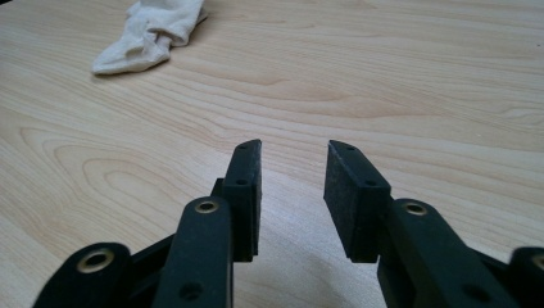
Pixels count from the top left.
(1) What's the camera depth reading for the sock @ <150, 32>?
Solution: Maybe 26.0cm.
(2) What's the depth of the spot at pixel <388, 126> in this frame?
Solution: It's roughly 17.5cm from the lens.
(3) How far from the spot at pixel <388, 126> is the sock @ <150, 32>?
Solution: 22.7cm
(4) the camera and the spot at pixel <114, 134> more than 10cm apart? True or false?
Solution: True
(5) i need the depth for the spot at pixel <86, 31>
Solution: Somewhere near 31.5cm.
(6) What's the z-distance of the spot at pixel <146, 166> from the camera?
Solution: Looks like 16.8cm.
